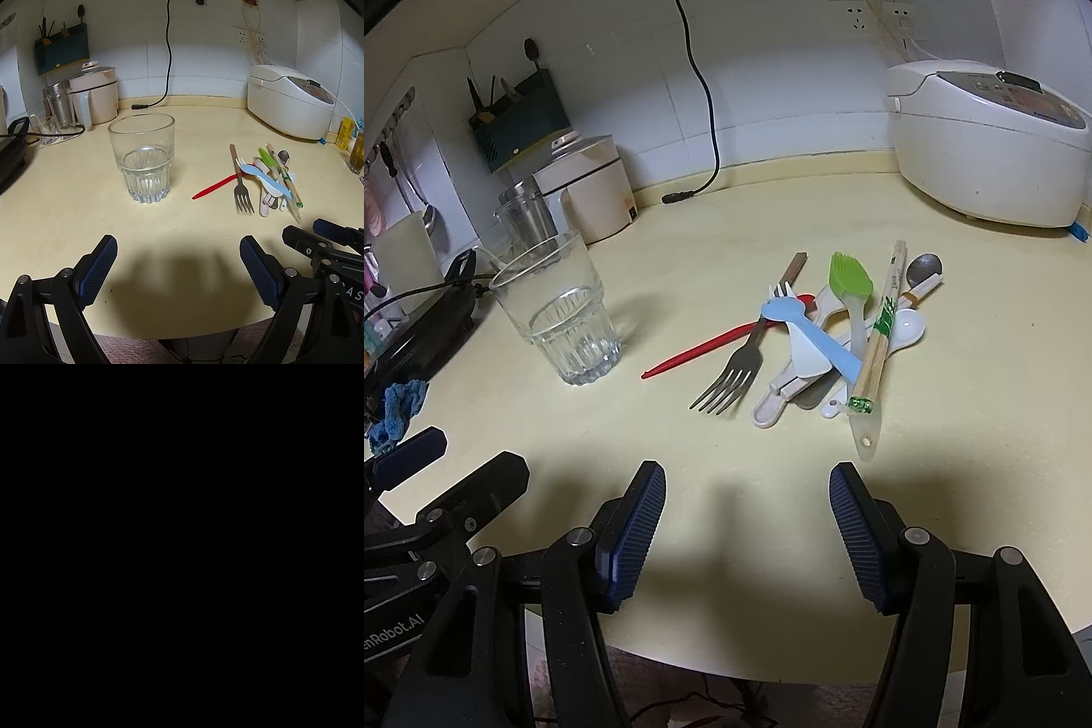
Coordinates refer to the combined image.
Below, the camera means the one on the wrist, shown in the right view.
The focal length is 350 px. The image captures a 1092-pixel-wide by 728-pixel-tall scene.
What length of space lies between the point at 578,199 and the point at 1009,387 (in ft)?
2.119

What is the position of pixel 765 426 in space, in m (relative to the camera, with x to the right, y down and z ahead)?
(0.021, 0.035, 0.191)

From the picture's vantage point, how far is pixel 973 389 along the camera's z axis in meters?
0.168

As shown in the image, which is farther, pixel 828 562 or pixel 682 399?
pixel 682 399

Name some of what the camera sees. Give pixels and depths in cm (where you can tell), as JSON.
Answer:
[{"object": "red stick", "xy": [718, 344], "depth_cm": 25.8}, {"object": "metal fork", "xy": [735, 367], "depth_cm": 23.5}, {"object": "green silicone brush", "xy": [852, 296], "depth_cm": 22.6}, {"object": "metal spoon", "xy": [924, 268], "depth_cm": 24.5}, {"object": "clear ribbed glass", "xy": [559, 310]}, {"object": "blue plastic spork", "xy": [805, 330], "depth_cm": 21.6}]

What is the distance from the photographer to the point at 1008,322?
19.6 cm

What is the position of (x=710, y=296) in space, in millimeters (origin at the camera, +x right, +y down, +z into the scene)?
(-16, -63, 319)

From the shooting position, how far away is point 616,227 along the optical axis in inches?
23.40

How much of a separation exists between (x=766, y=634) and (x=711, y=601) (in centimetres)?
2.9

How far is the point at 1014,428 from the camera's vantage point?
140mm

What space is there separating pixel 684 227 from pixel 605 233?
0.184 metres

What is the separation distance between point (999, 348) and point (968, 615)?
0.172 m

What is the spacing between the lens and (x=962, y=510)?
123 mm

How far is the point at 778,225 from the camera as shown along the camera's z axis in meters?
0.419

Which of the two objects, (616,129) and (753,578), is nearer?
(753,578)

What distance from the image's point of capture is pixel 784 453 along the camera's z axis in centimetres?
17.7

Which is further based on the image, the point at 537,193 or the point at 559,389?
the point at 537,193

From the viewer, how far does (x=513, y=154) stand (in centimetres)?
53.9
